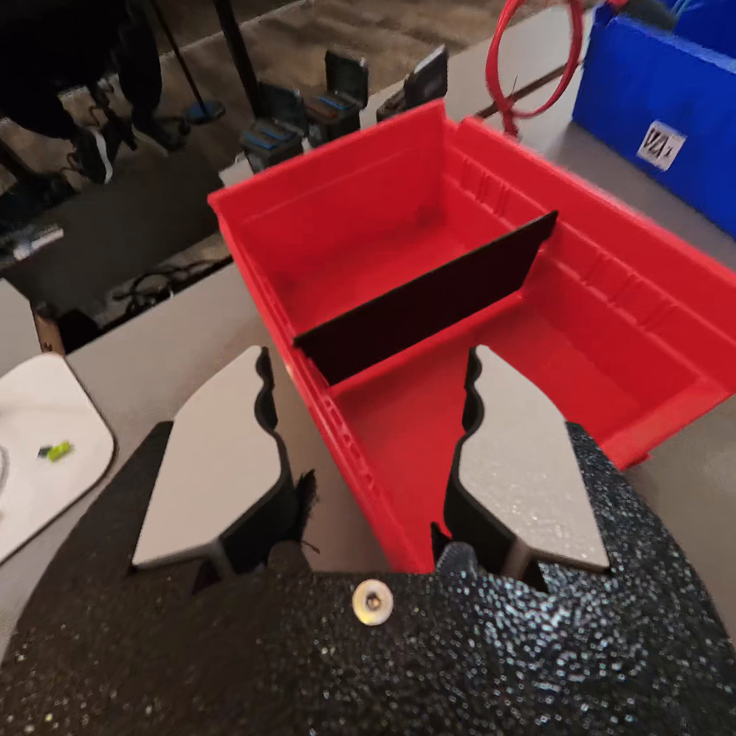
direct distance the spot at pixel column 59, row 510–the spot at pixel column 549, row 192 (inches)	16.6
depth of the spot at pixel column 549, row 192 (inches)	9.1
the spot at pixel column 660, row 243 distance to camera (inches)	7.3
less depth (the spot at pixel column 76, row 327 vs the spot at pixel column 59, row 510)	spot at pixel column 59, row 510
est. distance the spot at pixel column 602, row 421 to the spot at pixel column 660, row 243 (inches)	4.6
